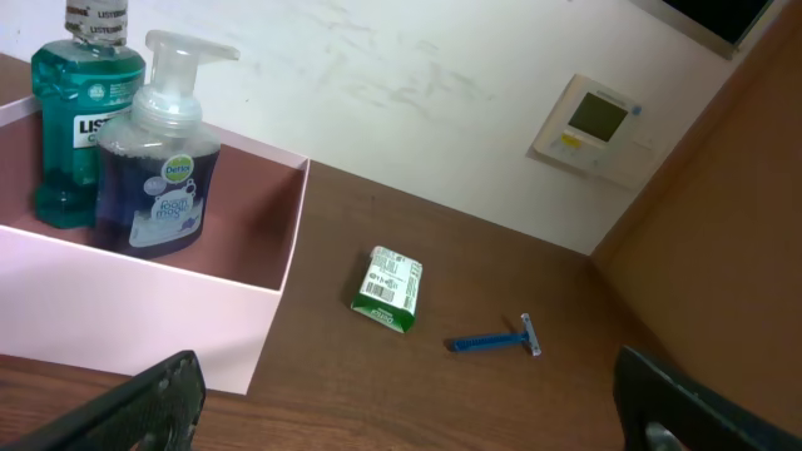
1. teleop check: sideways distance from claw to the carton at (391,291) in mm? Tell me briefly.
Roughly 7mm left for the carton at (391,291).
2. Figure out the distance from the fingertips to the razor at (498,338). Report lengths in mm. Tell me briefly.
roughly 343mm
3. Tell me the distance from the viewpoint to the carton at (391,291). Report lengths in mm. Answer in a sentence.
I'd say 371mm.
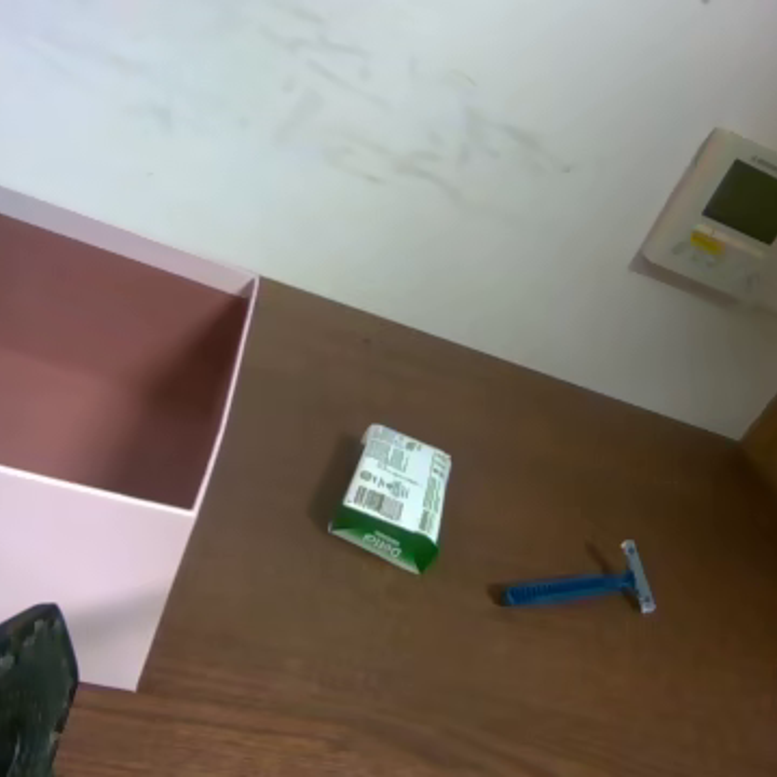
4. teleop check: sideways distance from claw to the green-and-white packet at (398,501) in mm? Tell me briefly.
Roughly 7mm left for the green-and-white packet at (398,501).
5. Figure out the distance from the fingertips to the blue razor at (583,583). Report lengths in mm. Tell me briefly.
roughly 346mm
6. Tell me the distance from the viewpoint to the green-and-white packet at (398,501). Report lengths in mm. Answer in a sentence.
I'd say 372mm.
